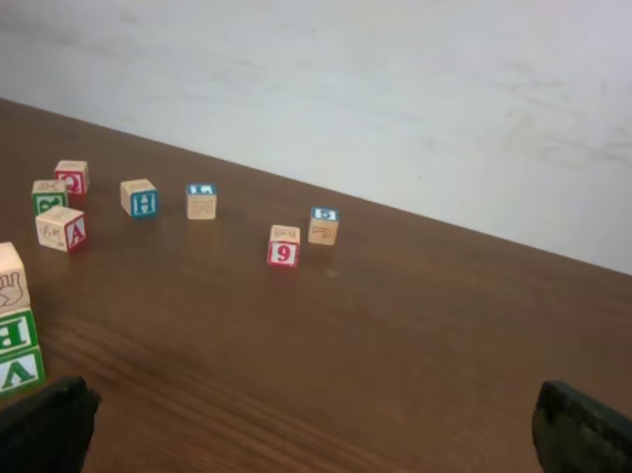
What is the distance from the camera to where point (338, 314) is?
413mm

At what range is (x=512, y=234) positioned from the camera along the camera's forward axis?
60.0 centimetres

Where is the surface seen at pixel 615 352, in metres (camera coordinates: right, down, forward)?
(0.276, 0.107, 0.427)

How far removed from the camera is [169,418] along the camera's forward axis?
0.293m

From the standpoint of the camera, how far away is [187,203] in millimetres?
519

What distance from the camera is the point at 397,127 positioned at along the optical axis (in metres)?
0.593

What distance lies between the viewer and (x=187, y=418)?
0.295 m

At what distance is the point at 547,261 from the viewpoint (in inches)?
22.43

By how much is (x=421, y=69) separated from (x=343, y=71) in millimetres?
98

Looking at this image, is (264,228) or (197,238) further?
(264,228)

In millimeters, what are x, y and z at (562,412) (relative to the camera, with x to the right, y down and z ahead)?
(46, 33, 86)

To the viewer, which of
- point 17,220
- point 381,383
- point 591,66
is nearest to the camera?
point 381,383

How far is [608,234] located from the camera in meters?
0.562

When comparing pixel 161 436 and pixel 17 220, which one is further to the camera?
pixel 17 220

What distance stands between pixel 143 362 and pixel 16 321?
0.090 metres

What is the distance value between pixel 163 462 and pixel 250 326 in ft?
0.430

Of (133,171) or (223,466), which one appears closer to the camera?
(223,466)

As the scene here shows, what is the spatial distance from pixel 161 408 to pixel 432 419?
184mm

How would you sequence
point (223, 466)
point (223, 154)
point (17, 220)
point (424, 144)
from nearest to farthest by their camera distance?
point (223, 466), point (17, 220), point (424, 144), point (223, 154)

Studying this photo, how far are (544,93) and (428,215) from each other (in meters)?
0.201

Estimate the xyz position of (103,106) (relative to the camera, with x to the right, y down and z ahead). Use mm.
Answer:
(-340, -209, 731)

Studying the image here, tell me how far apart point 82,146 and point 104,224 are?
24.4 centimetres

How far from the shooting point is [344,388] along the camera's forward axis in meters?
0.338
